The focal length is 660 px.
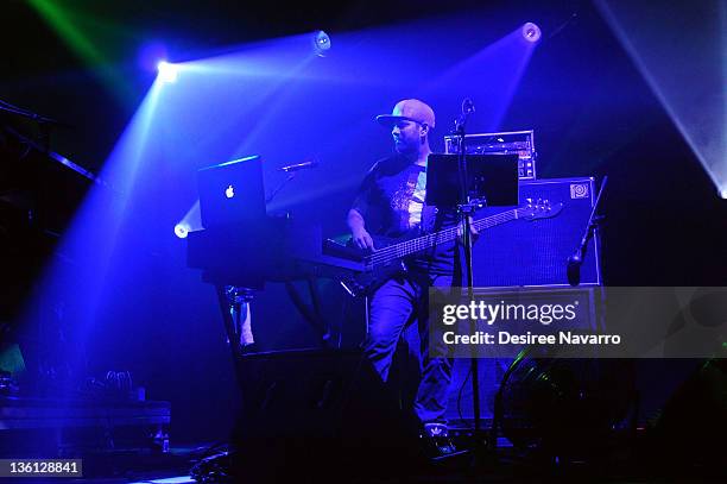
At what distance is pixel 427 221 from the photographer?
13.8ft

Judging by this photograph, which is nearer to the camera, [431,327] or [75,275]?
[431,327]

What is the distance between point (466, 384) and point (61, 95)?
4568 mm

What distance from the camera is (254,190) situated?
3080mm

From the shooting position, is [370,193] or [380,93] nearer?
[370,193]

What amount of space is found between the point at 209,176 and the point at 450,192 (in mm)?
1250

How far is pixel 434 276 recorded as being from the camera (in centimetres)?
411

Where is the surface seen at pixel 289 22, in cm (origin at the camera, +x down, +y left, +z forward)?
(-195, 66, 589)

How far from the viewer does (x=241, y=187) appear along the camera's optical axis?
314 cm

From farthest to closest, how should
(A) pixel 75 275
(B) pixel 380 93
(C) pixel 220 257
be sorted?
1. (B) pixel 380 93
2. (A) pixel 75 275
3. (C) pixel 220 257

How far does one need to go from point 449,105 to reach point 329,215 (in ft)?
4.92

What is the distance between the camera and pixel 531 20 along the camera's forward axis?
18.7 ft

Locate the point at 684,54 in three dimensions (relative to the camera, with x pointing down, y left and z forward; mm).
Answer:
(-1463, -2504, 5160)

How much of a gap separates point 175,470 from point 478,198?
2339 mm

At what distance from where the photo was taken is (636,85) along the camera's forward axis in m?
5.54

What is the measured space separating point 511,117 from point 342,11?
1.78 meters

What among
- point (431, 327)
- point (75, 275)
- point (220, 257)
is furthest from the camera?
point (75, 275)

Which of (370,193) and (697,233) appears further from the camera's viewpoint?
(697,233)

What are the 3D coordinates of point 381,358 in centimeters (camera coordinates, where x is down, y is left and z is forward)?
(69, -11, 393)

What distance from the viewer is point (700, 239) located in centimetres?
527

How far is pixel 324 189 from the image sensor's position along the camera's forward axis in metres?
6.05

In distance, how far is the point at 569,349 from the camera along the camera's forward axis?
3.85m

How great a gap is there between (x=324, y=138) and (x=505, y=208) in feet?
7.32
